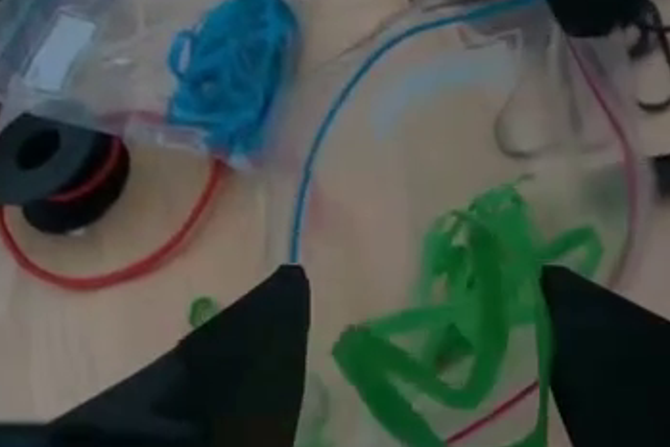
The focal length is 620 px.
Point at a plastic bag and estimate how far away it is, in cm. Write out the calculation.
Position in the image: (457, 171)
Edges: (273, 239), (637, 226)
Apparent span = √((637 − 273)² + (239 − 226)²) = 364 px
Physical span ≈ 16.7 cm
Distance = focal length × physical span / apparent span = 620 × 16.7 / 364 = 28.4 cm
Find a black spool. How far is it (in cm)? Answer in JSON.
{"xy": [56, 165], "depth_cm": 31.7}
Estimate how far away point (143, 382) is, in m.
0.065
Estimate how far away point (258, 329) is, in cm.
7.9
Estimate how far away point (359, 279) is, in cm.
28.3
